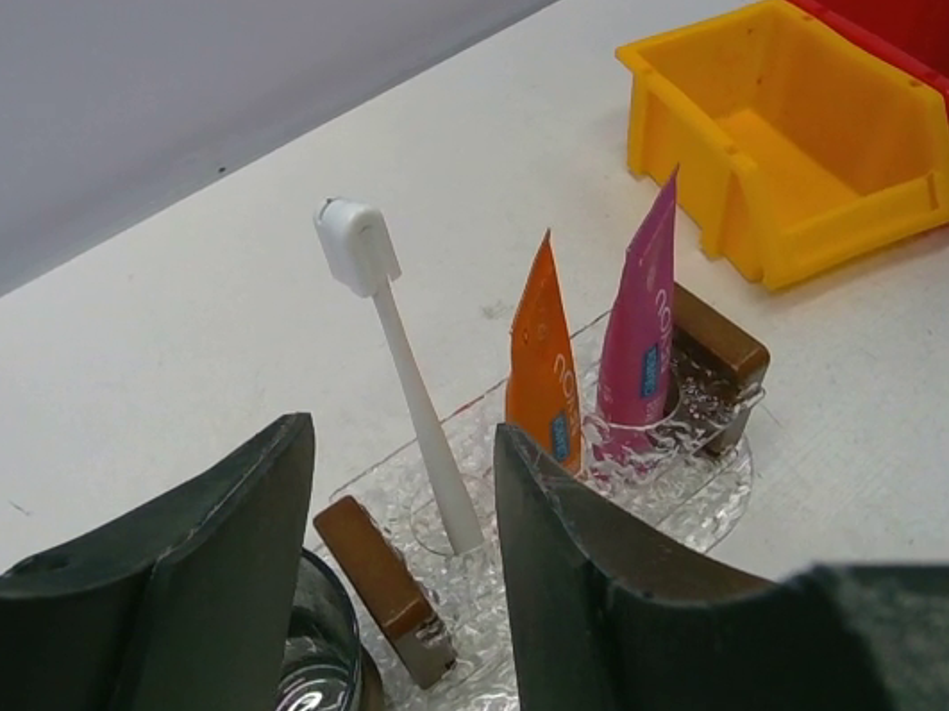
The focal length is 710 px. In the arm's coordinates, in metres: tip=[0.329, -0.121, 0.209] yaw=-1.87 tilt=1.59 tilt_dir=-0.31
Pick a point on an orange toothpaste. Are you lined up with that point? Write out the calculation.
Orange toothpaste: at (544, 381)
Going straight down, the gripper lands at: (485, 690)
Error right in the picture ≈ 0.035 m
Error up in the picture ≈ 0.064 m
Picture right, in the arm's axes = (cos(yaw), sin(yaw)) = (cos(-1.87), sin(-1.87)) = (-0.295, -0.956)
Picture up, in the arm's axes = (-sin(yaw), cos(yaw)) = (0.956, -0.295)
Move = error right × picture right + error up × picture up = 0.035 × (-0.295, -0.956) + 0.064 × (0.956, -0.295) = (0.051, -0.052) m
New position = tip + move = (0.329, -0.121) + (0.051, -0.052) = (0.380, -0.173) m
Distance to move = √(0.051² + (-0.052)²) = 0.073 m
Lined up (within 0.02 m)? 0.073 ≥ 0.02, so no
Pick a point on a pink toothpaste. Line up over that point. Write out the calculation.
Pink toothpaste: at (635, 374)
Going straight down, the gripper lands at: (485, 690)
Error right in the picture ≈ 0.071 m
Error up in the picture ≈ 0.087 m
Picture right, in the arm's axes = (cos(yaw), sin(yaw)) = (cos(-1.87), sin(-1.87)) = (-0.295, -0.956)
Picture up, in the arm's axes = (-sin(yaw), cos(yaw)) = (0.956, -0.295)
Move = error right × picture right + error up × picture up = 0.071 × (-0.295, -0.956) + 0.087 × (0.956, -0.295) = (0.062, -0.094) m
New position = tip + move = (0.329, -0.121) + (0.062, -0.094) = (0.391, -0.215) m
Distance to move = √(0.062² + (-0.094)²) = 0.113 m
Already lined up (within 0.02 m)? 0.113 ≥ 0.02, so no
